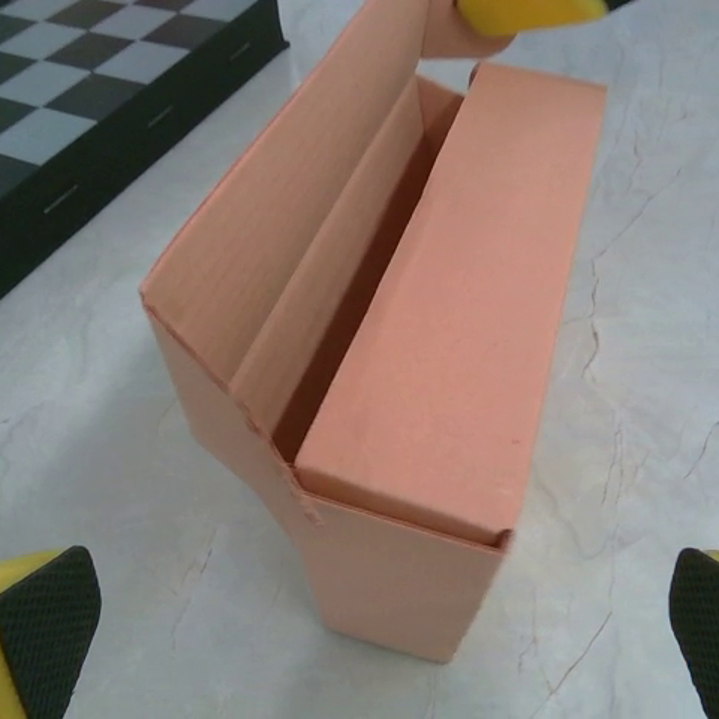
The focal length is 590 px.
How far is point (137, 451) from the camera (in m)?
0.224
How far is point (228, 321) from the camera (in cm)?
11.0
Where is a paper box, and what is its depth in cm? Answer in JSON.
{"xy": [436, 276], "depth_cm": 12.7}
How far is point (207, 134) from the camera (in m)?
0.356
